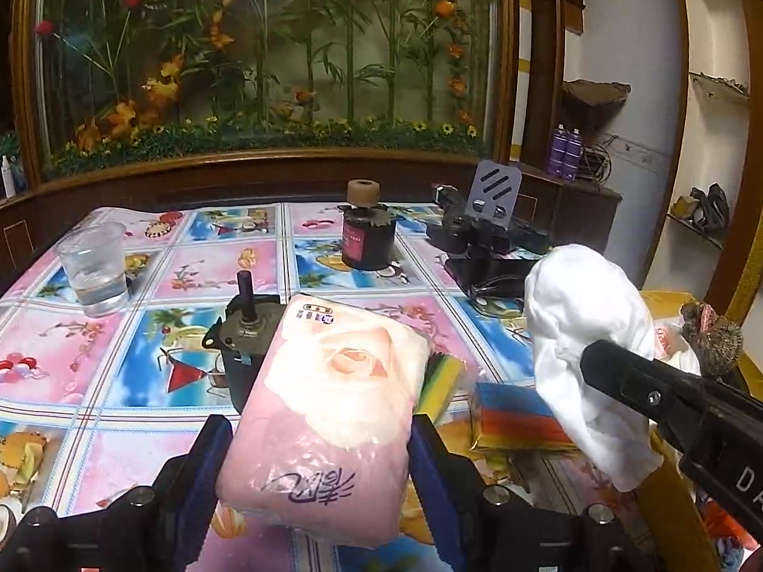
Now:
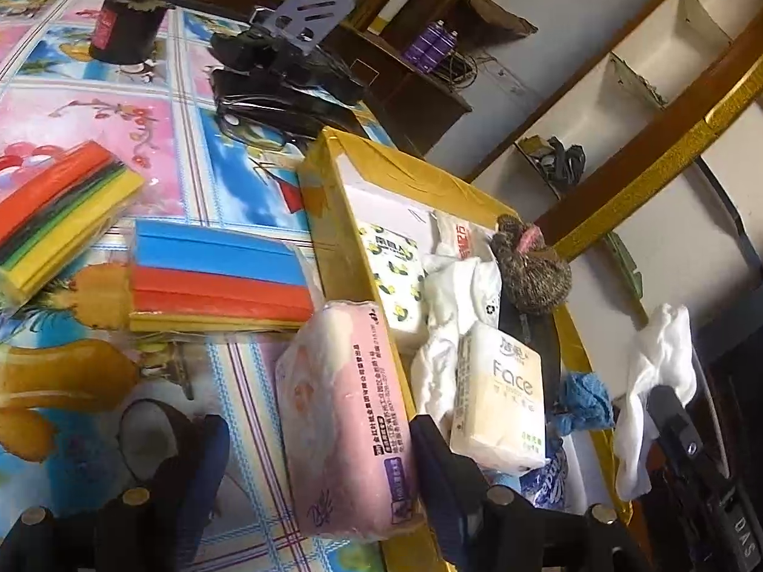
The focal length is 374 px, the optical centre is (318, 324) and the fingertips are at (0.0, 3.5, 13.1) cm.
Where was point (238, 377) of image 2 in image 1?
[554, 478]
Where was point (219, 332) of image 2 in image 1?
[536, 452]
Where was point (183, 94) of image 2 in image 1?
[437, 287]
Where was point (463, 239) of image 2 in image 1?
[663, 338]
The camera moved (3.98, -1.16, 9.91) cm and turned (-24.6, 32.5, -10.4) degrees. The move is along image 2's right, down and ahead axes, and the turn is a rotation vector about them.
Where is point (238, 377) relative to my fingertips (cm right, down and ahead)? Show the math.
Match in image 1: (554, 478)
Lens distortion: too large to triangulate
Depth ≈ 15.3 cm
Right of the camera = (x - centre x) · depth / focal length = (238 - 318) · 15.3 / 374 = -3.3 cm
Down from the camera = (y - centre y) · depth / focal length = (377 - 324) · 15.3 / 374 = 2.2 cm
Offset = (right, down, depth) - fingertips = (-3.3, 2.2, 15.3) - (0.0, 3.5, 13.1) = (-3.3, -1.3, 2.2) cm
Between the fingers? no
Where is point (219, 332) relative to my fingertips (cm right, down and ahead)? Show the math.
Match in image 1: (536, 452)
Lens distortion: too large to triangulate
Depth ≈ 15.8 cm
Right of the camera = (x - centre x) · depth / focal length = (219 - 318) · 15.8 / 374 = -4.2 cm
Down from the camera = (y - centre y) · depth / focal length = (332 - 324) · 15.8 / 374 = 0.3 cm
Offset = (right, down, depth) - fingertips = (-4.2, 0.3, 15.8) - (0.0, 3.5, 13.1) = (-4.2, -3.2, 2.7) cm
Between the fingers? no
